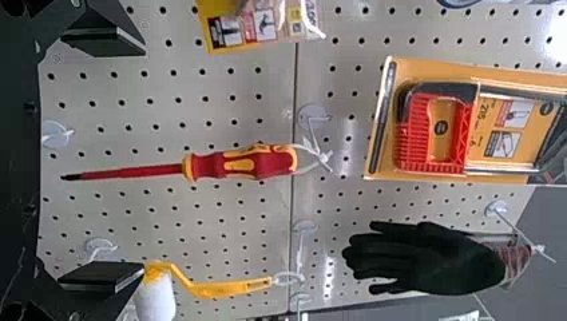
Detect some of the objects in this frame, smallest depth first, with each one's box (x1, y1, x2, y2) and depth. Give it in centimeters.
1. yellow plastic package: [197, 0, 326, 54]; 21.2 cm
2. white hook: [301, 0, 326, 39]; 22.4 cm
3. red yellow screwdriver: [62, 143, 298, 182]; 25.2 cm
4. yellow plastic package: [365, 58, 567, 185]; 28.6 cm
5. white hook: [40, 120, 75, 150]; 30.8 cm
6. yellow paint roller: [134, 262, 305, 321]; 31.4 cm
7. black glove: [342, 222, 505, 296]; 36.5 cm
8. white hook: [84, 238, 118, 263]; 39.0 cm
9. white hook: [293, 219, 318, 274]; 43.4 cm
10. white hook: [485, 201, 556, 263]; 47.5 cm
11. white hook: [290, 292, 312, 321]; 52.1 cm

